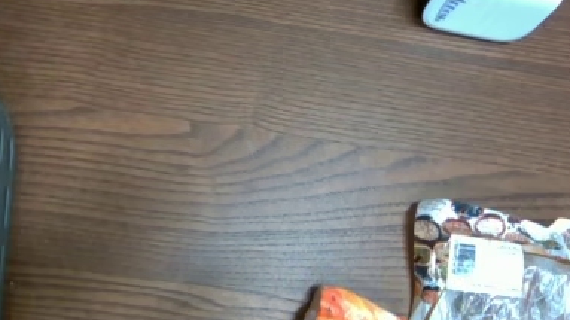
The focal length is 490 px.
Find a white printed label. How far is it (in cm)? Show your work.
Location: (488, 265)
Edges: (450, 261), (522, 270)
Size in the image = √((522 - 450)² + (270 - 261)²) = 73 px
Real size ≈ 4.9 cm
Distance from the camera = focal length · real size / size in the image = 490 · 4.9 / 73 = 32.9 cm
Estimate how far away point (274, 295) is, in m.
0.363
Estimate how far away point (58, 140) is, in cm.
35.8
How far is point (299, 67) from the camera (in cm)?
37.8
